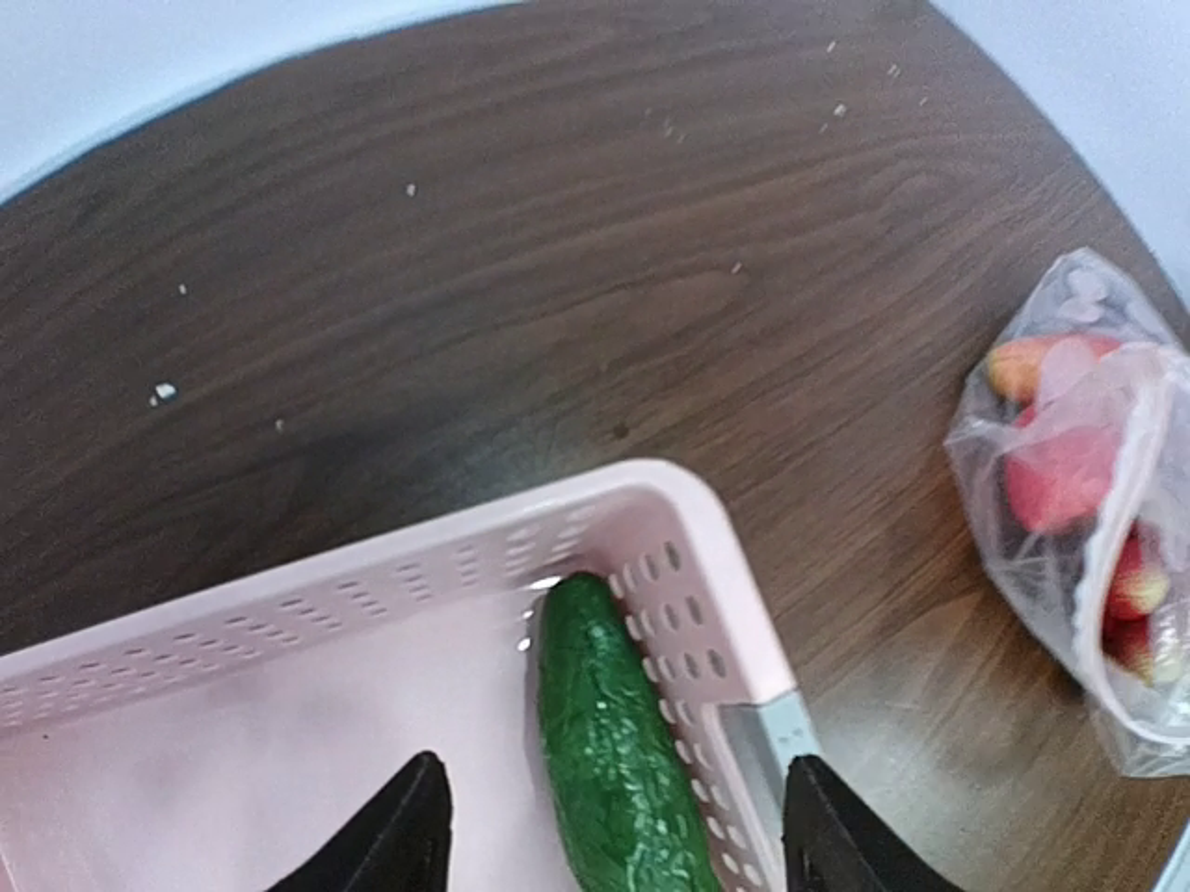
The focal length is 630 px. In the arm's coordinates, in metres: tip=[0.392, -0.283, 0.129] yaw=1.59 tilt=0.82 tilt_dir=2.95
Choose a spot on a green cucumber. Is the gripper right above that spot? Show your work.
Green cucumber: pixel (629, 822)
Where the gripper would land: (551, 747)
Gap right in the image ≈ 0.022 m
Gap up in the image ≈ -0.021 m
Image right, in the arm's axes = (cos(yaw), sin(yaw)) = (cos(1.59), sin(1.59)) = (-0.019, 1.000)
Image up, in the arm's axes = (-sin(yaw), cos(yaw)) = (-1.000, -0.019)
Move = gap right × image right + gap up × image up = 0.022 × (-0.019, 1.000) + (-0.021) × (-1.000, -0.019) = (0.021, 0.022) m
Goal = tip + move = (0.392, -0.283) + (0.021, 0.022) = (0.413, -0.261) m
Length of the move = √(0.021² + 0.022²) = 0.030 m
Lined up (within 0.02 m)? 0.030 ≥ 0.02, so no
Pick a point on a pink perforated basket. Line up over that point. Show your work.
Pink perforated basket: pixel (192, 742)
Where the gripper would land: (551, 747)
Gap right in the image ≈ -0.123 m
Gap up in the image ≈ -0.014 m
Image right, in the arm's axes = (cos(yaw), sin(yaw)) = (cos(1.59), sin(1.59)) = (-0.019, 1.000)
Image up, in the arm's axes = (-sin(yaw), cos(yaw)) = (-1.000, -0.019)
Move = gap right × image right + gap up × image up = -0.123 × (-0.019, 1.000) + (-0.014) × (-1.000, -0.019) = (0.016, -0.123) m
Goal = tip + move = (0.392, -0.283) + (0.016, -0.123) = (0.408, -0.406) m
Length of the move = √(0.016² + (-0.123)²) = 0.124 m
Lined up to begin with (within 0.02 m)? 0.124 ≥ 0.02, so no
